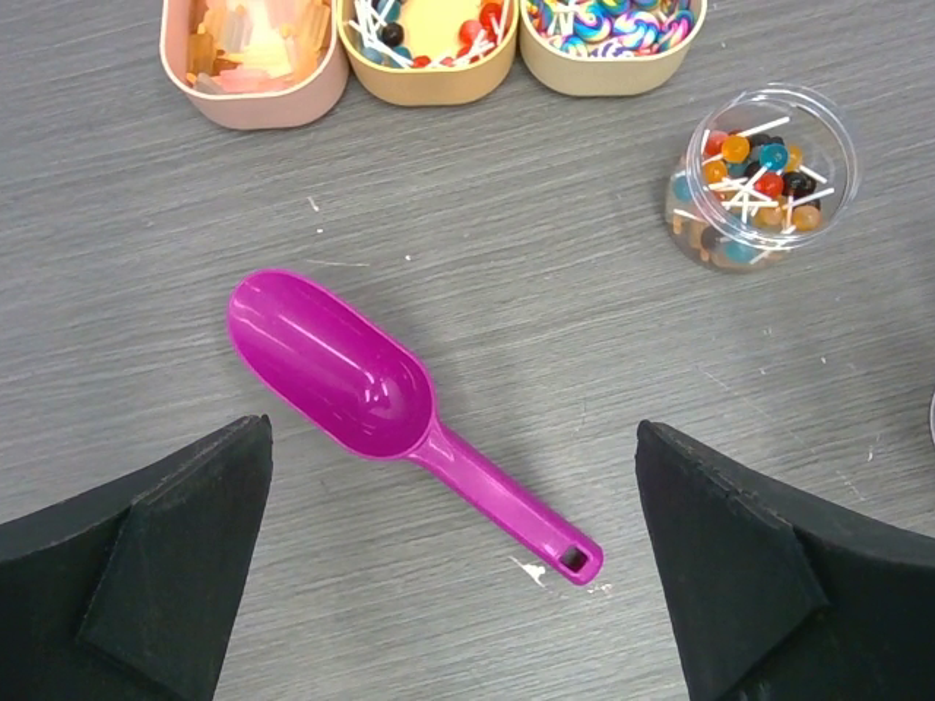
Q1. Is the scoop at 341,371 less than 10 centimetres from where the fingers end? Return a boolean.
A1. false

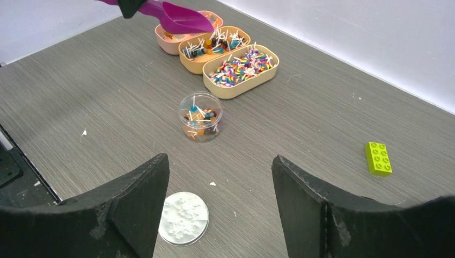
Q2. Is the scoop less than 70 centimetres from where the fingers end? Return a boolean.
A2. true

